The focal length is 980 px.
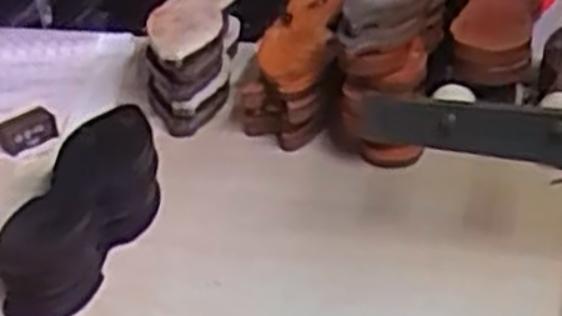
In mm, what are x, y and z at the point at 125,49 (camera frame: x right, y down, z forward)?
(-233, -162, 1483)

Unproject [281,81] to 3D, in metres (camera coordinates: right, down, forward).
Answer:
(0.001, -0.094, 1.223)

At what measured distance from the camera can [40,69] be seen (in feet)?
4.82

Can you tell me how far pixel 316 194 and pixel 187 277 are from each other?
0.742 feet

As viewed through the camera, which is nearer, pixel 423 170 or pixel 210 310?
pixel 210 310

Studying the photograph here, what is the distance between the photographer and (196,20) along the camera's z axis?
133.8cm

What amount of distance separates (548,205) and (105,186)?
0.50 meters

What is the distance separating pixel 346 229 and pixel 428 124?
0.22m

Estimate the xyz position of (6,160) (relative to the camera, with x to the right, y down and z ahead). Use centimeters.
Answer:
(-34.7, 0.4, 124.9)

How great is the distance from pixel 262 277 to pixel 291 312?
0.07 m

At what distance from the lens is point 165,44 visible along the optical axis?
4.103 ft

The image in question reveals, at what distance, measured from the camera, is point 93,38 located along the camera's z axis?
4.975ft

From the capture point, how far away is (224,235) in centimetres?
110.1

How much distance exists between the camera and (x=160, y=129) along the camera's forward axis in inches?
50.65

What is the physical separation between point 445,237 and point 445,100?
21.3 centimetres

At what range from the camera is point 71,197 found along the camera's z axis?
107.0 cm

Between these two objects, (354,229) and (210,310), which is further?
(354,229)

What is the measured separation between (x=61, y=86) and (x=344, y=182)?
0.46 meters

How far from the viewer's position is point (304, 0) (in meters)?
1.37

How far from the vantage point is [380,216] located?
3.722 ft
